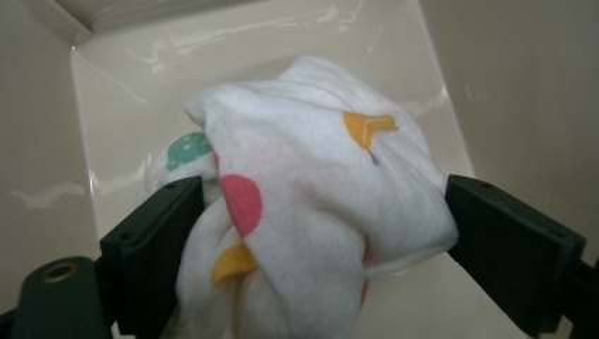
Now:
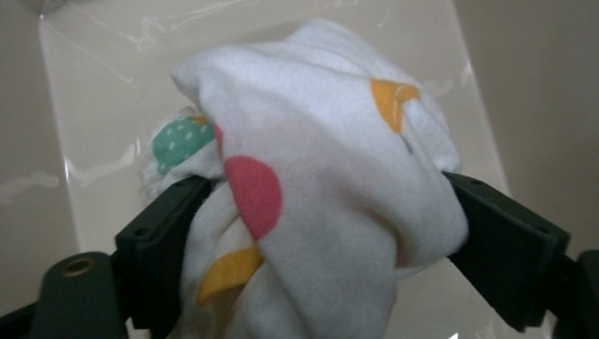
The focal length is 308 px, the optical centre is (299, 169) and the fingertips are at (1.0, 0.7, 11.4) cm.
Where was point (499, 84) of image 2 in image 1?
[470, 106]
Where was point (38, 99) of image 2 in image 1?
[69, 118]
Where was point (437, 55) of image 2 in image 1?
[416, 80]
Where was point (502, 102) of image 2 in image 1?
[473, 122]
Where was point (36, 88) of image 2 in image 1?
[67, 108]
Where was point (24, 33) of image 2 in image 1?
[59, 61]
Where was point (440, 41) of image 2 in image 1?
[419, 67]
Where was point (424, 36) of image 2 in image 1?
[405, 62]
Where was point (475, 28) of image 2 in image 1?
[449, 57]
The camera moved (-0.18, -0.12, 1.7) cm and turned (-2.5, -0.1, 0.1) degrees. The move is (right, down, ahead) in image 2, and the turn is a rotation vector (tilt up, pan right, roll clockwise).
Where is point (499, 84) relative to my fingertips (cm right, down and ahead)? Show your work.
Same point in image 1: (470, 106)
Lens distortion: small
Corrected for the turn = (470, 106) rotated by (2.5, 0.1, -0.1) degrees = (472, 91)
Parallax in x = 472 − 499 = -27 px
Pixels from centre = 472 − 299 = 173 px
Depth = (focal length × move right − pixels from centre × move ahead) ÷ parallax = (308 × (-0.18) − 173 × 1.7) ÷ (-27) = (-55.44 − 294.1) ÷ (-27) = -349.54 ÷ (-27) = 12.9 cm
Right of the camera = (x − centre x) × depth ÷ focal length = (499 − 299) × 12.9 ÷ 308 = 8.4 cm
Down from the camera = (y − centre y) × depth ÷ focal length = (84 − 169) × 12.9 ÷ 308 = -3.6 cm
Offset = (right, down, depth) − fingertips = (8.4, -3.6, 12.9) − (1.0, 0.7, 11.4) = (7.4, -4.3, 1.5) cm
Between the fingers? no
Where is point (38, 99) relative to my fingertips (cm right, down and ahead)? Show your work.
Same point in image 1: (69, 118)
Lens distortion: small
Corrected for the turn = (69, 118) rotated by (2.5, 0.1, -0.1) degrees = (68, 105)
Parallax in x = 68 − 38 = 30 px
Pixels from centre = 68 − 299 = -231 px
Depth = (focal length × move right − pixels from centre × move ahead) ÷ parallax = (308 × (-0.18) − (-231) × 1.7) ÷ 30 = (-55.44 − (-392.7)) ÷ 30 = 337.26 ÷ 30 = 11.2 cm
Right of the camera = (x − centre x) × depth ÷ focal length = (38 − 299) × 11.2 ÷ 308 = -9.5 cm
Down from the camera = (y − centre y) × depth ÷ focal length = (99 − 169) × 11.2 ÷ 308 = -2.5 cm
Offset = (right, down, depth) − fingertips = (-9.5, -2.5, 11.2) − (1.0, 0.7, 11.4) = (-10.5, -3.2, -0.2) cm
Between the fingers? no
